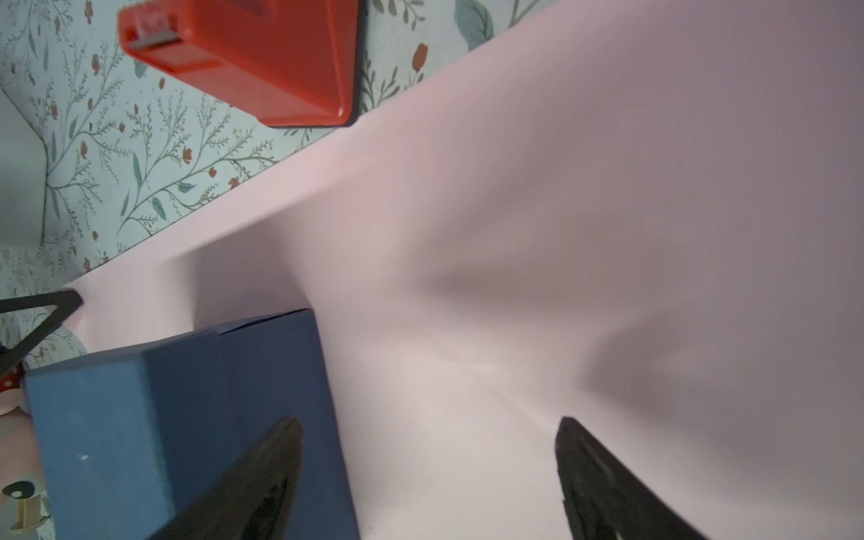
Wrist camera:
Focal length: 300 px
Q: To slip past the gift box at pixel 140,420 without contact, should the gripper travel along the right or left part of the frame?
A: right
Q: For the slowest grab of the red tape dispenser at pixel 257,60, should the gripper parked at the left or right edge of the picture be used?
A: right
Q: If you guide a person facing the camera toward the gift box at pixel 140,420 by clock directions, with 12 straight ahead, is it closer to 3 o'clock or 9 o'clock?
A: 3 o'clock
